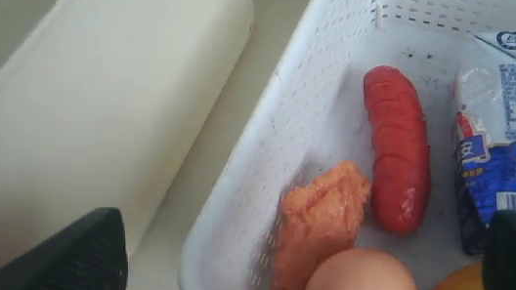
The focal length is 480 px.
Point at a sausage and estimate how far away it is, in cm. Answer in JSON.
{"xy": [402, 180], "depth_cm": 22.4}
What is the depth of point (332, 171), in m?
0.228
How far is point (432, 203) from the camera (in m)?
0.244
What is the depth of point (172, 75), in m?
0.215
